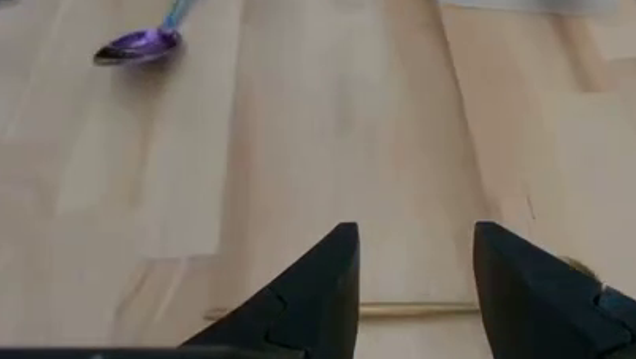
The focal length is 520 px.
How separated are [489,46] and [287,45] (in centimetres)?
13.4

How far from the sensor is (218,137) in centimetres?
31.1

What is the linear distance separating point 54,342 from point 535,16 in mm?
337

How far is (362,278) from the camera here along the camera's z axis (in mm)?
250

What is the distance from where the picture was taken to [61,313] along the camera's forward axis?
10.37 inches

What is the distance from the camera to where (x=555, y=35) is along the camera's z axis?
0.319 meters

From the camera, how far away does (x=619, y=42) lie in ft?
1.013

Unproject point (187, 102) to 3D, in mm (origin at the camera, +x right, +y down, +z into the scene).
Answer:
(-80, -49, 330)

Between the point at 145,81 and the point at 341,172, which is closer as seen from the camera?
the point at 341,172

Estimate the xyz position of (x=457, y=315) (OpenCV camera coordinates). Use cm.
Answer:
(6.5, 6.2, 23.4)

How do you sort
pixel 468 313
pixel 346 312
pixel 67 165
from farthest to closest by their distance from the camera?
pixel 67 165 > pixel 468 313 > pixel 346 312

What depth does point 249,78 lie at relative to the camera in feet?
1.097

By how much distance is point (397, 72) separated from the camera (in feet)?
1.050

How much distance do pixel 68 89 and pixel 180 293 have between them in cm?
17.3

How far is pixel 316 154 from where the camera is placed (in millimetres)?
294

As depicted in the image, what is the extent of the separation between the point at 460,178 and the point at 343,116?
80 millimetres

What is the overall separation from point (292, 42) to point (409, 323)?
20.4 centimetres

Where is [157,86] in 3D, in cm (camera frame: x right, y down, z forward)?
(-10.2, -6.0, 34.1)

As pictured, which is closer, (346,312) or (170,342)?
(346,312)

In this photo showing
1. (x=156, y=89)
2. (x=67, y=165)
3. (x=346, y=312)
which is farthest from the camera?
(x=156, y=89)

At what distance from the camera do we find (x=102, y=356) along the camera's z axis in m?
0.037

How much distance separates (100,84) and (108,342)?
173mm

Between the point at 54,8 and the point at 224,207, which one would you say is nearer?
the point at 224,207
